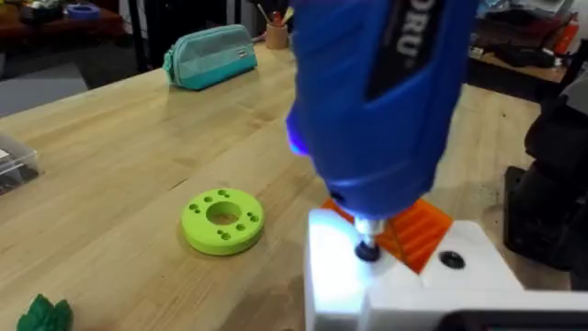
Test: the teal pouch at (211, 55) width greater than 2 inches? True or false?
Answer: true
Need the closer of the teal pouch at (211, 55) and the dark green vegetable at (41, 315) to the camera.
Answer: dark green vegetable
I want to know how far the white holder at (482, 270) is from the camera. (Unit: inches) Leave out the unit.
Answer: 3.4
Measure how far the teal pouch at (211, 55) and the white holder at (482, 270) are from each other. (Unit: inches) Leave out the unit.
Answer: 25.0
